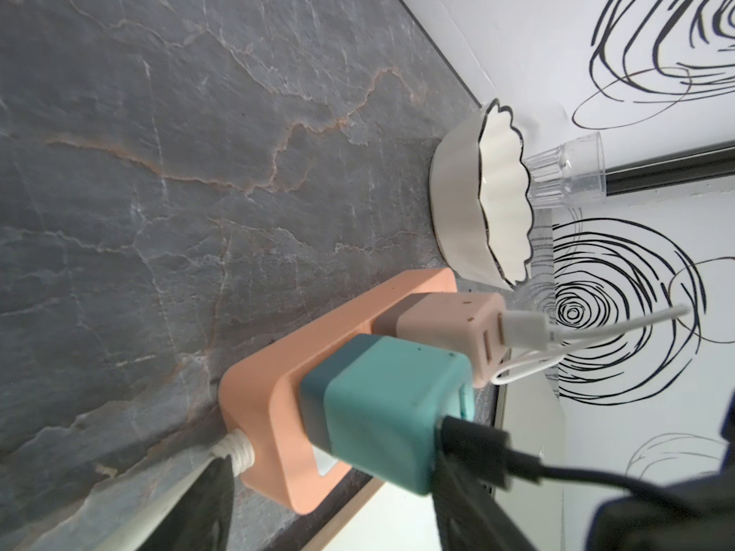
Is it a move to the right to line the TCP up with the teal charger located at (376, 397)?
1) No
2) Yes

2

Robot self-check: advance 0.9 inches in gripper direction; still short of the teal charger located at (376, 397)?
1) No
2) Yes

1

